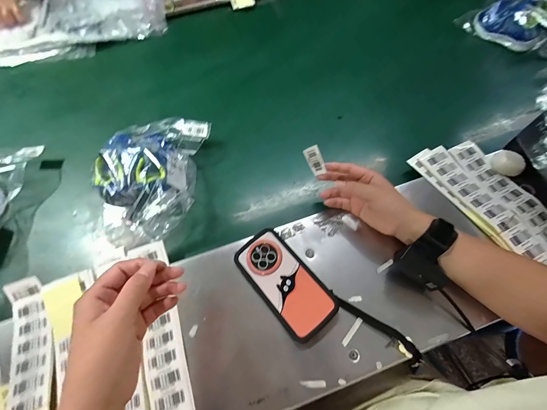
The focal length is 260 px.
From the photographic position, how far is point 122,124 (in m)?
0.65

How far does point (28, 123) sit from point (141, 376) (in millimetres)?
644

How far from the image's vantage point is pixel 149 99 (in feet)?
2.29

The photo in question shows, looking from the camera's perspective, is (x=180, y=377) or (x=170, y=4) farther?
(x=170, y=4)

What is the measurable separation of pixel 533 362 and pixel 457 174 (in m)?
0.38

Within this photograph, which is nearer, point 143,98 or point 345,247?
point 345,247

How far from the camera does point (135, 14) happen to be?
769 millimetres

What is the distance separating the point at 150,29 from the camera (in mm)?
779

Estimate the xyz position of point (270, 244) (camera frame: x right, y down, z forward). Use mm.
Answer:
(-4, 62, 421)

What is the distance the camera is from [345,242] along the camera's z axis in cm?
44.3

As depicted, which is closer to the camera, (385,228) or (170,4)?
(385,228)

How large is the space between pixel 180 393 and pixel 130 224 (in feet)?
0.90

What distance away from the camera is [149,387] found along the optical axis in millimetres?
351

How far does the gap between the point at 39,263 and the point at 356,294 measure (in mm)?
544

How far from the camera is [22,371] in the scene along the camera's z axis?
362mm

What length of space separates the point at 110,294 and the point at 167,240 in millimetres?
220

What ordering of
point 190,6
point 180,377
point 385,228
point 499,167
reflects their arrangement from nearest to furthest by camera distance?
point 180,377 < point 385,228 < point 499,167 < point 190,6

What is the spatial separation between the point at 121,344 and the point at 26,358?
28.4 cm

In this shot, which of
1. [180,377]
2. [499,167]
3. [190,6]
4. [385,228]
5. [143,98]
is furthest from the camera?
[190,6]

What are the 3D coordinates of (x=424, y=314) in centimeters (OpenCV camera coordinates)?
(22.2, 16.2, 38.9)

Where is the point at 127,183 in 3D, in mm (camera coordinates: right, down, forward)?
(-252, -37, 458)

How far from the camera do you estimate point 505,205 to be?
1.439 ft

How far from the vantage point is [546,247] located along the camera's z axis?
0.41 metres
